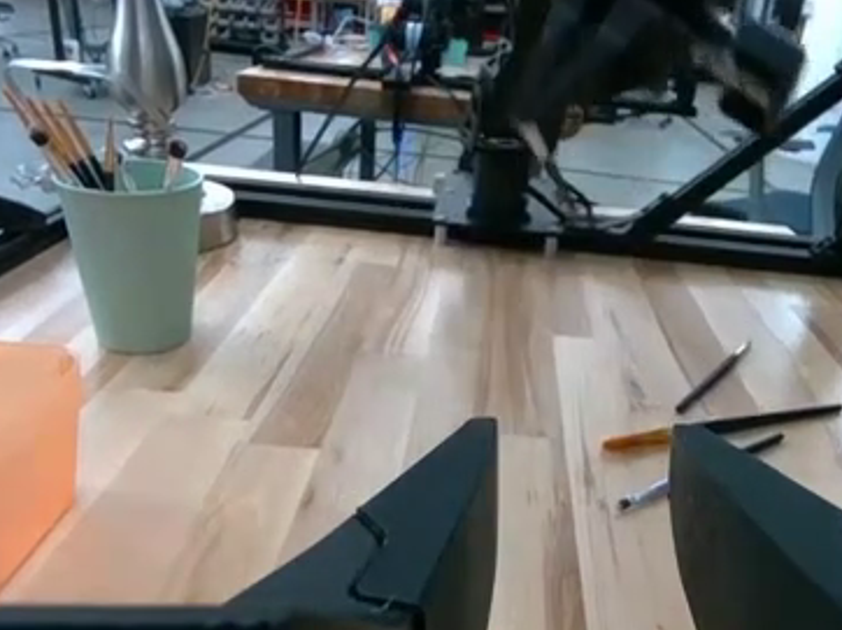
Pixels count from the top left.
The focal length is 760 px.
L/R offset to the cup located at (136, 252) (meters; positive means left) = 0.240
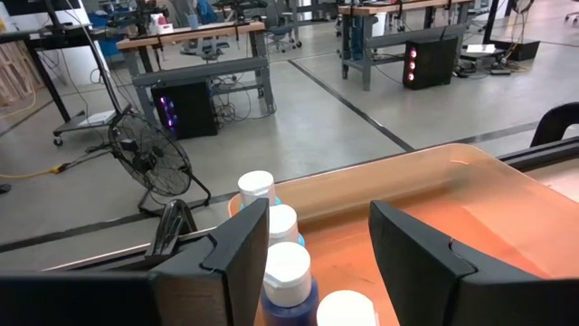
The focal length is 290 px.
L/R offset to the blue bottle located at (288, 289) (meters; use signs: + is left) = 0.012
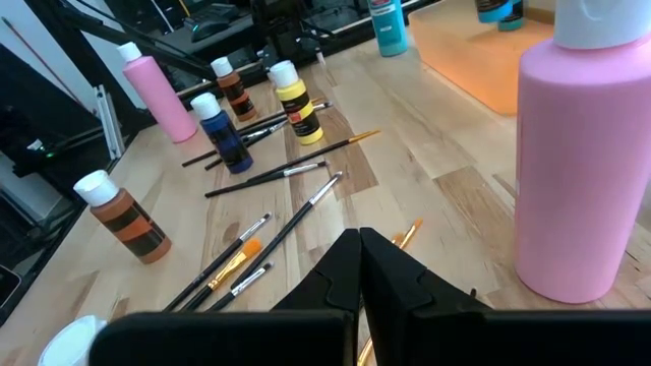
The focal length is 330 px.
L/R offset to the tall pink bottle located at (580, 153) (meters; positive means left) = -0.087
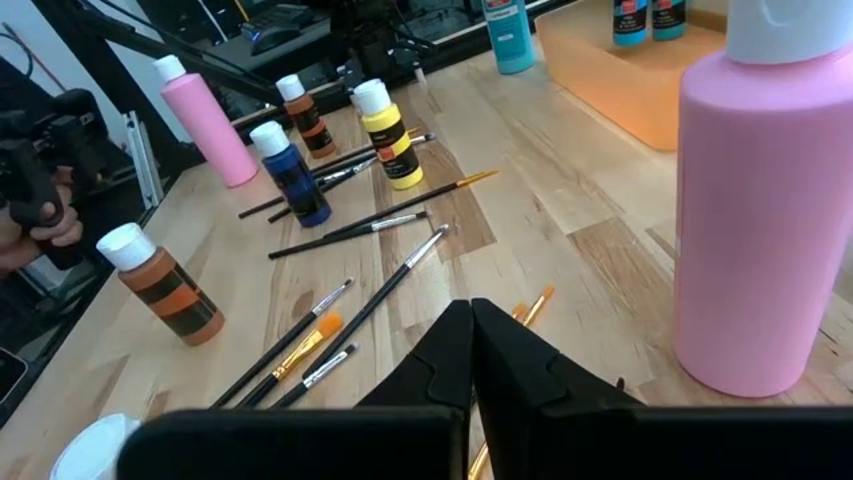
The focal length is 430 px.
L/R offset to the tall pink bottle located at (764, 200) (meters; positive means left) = -0.088
